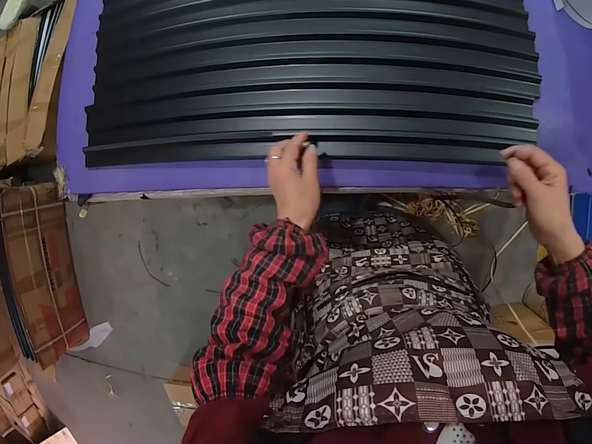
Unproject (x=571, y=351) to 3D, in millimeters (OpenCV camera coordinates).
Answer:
(297, 152, 243)

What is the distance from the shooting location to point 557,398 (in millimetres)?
150

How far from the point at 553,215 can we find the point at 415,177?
250 millimetres

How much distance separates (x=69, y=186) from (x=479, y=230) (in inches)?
52.88

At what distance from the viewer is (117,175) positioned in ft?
1.823

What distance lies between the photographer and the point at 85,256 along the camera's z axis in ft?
4.820

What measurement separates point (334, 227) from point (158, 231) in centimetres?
94.1

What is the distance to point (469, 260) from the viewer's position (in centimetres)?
116.1

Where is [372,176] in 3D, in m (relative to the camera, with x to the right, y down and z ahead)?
(0.117, -0.071, 0.489)

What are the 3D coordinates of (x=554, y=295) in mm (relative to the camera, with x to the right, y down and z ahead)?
(270, 83, 259)

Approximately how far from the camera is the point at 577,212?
0.984 metres

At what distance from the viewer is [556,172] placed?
24.5cm

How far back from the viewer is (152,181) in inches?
21.92

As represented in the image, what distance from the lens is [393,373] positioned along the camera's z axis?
196mm

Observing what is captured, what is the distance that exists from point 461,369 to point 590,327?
0.616 ft

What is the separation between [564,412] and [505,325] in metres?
1.091

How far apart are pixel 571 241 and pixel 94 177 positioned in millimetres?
755

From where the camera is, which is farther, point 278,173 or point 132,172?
point 132,172

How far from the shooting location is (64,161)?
0.554 metres
